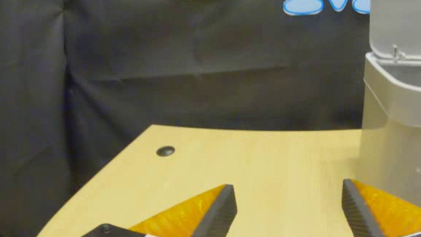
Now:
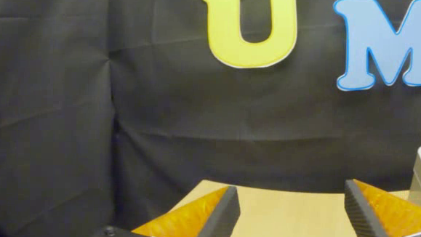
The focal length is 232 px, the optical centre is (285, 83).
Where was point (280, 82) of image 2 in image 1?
[226, 12]
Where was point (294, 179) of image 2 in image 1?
[244, 117]
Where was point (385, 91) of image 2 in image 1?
[335, 18]
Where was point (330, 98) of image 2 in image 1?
[278, 26]
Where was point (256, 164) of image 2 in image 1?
[204, 101]
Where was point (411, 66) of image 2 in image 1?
out of view
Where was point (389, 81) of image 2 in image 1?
[338, 6]
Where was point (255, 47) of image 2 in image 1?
out of view
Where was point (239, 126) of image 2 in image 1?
[185, 60]
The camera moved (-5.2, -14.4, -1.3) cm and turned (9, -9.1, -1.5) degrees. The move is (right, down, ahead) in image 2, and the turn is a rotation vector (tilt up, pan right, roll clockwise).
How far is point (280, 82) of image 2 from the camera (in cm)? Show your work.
Match in image 1: (226, 12)
Lens distortion: too large to triangulate
Depth ≈ 73.3 cm
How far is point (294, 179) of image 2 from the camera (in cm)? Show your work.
Match in image 1: (244, 117)
Lens distortion: too large to triangulate
Depth ≈ 76.3 cm
